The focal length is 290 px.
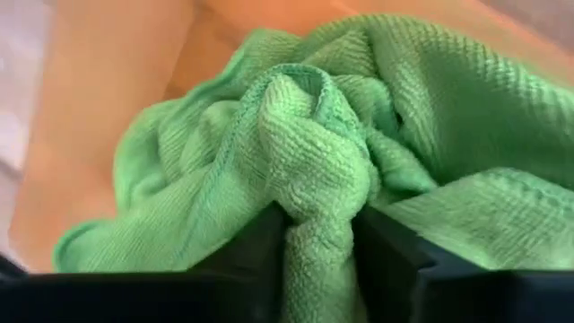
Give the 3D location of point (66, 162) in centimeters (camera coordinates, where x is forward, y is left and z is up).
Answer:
(21.0, 16.2, 0.0)

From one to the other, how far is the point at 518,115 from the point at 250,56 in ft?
0.32

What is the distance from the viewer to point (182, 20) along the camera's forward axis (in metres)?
0.16

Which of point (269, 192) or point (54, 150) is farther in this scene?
point (54, 150)

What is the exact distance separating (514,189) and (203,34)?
0.16 metres

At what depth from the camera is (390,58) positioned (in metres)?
0.10

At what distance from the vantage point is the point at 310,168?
87 millimetres

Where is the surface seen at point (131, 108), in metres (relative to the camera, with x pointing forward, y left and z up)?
(0.184, 0.101, 0.035)

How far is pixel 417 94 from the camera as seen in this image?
3.84 inches

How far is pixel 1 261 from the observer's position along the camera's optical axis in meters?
0.26

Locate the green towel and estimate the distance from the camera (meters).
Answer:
(313, 153), 0.087 meters

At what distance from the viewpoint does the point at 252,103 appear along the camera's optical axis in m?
0.11

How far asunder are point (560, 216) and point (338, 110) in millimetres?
68

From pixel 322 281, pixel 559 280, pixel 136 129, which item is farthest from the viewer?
pixel 136 129

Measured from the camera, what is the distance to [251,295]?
54 mm

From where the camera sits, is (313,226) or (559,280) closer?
(559,280)

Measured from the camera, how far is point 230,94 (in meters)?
0.13

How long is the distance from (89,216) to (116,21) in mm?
144

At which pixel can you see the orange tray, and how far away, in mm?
(99, 107), 189 mm
